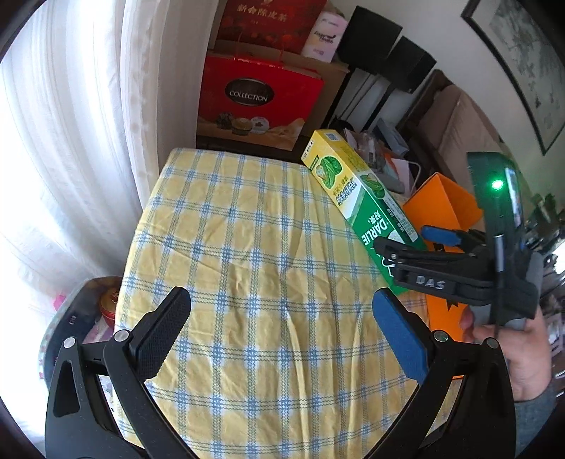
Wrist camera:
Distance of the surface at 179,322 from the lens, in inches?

Close to 3.5in.

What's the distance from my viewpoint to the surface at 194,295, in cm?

Roughly 17.6cm.

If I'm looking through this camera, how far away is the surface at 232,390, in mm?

The depth is 141mm.

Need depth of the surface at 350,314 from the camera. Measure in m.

The depth is 0.209m.

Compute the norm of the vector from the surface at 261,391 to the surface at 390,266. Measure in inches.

Just about 7.7in.

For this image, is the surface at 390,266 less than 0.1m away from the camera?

No

